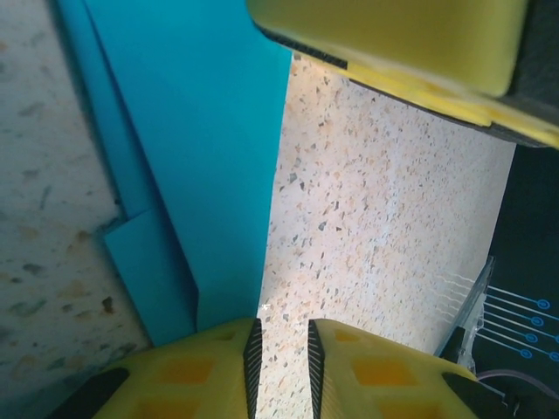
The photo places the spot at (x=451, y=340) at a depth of 43.7 cm.
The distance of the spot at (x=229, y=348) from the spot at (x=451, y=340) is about 45.7 cm.
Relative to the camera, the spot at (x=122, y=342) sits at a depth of 6.8 cm.
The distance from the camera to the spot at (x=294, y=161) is 9.6 cm.
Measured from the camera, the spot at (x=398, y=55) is 3.9 cm away.
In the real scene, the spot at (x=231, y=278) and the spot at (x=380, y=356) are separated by 3.8 cm, point to point.
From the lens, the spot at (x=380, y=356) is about 6.8 cm away.
